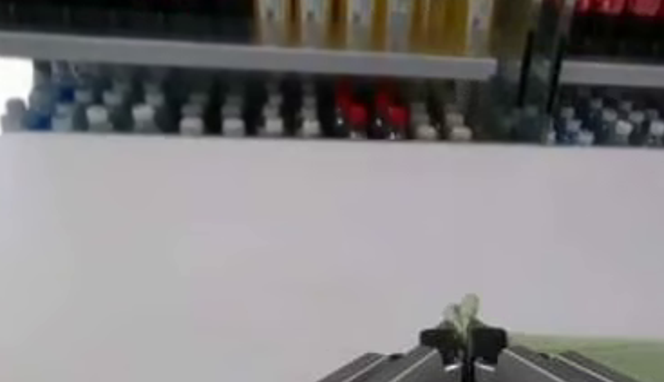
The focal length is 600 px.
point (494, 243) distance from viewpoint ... 0.43 meters
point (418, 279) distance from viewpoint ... 0.39 meters
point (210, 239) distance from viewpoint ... 0.43 meters
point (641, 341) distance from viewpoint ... 0.33 meters
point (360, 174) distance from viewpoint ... 0.51 meters
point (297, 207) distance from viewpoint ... 0.46 meters
